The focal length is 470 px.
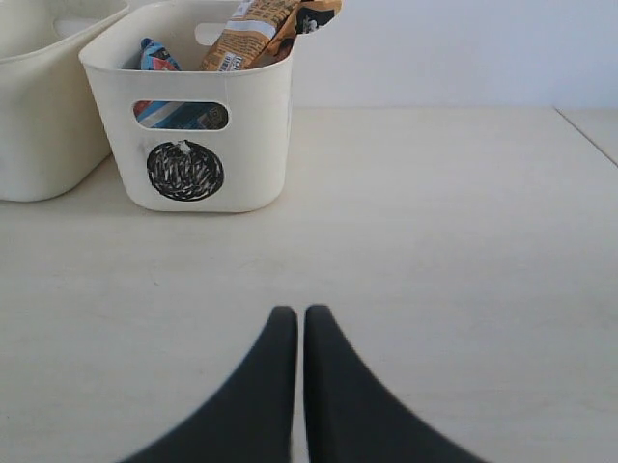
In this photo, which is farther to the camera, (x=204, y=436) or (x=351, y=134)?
(x=351, y=134)

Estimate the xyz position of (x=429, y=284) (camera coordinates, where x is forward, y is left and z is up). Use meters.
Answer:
(0.382, -0.097, -0.059)

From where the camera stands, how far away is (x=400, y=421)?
7.0 centimetres

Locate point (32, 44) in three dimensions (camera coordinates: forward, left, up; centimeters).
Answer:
(59.4, 34.1, 20.6)

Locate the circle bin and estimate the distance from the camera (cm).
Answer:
(261, 145), 42.1 cm

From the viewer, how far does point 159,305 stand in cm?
36.3

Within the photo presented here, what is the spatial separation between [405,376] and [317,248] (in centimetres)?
14.2

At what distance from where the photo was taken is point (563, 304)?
14.36 inches

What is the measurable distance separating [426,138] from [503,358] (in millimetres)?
333

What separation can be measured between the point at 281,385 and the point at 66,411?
0.27 m

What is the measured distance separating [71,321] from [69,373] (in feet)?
0.15

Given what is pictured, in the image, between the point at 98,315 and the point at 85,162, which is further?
the point at 85,162

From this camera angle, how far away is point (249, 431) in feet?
0.21

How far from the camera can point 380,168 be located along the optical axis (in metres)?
0.54

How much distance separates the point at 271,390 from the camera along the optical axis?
3.07 inches

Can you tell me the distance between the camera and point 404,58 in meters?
0.63

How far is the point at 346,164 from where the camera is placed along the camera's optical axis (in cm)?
54.2

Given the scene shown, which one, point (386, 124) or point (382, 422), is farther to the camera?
point (386, 124)
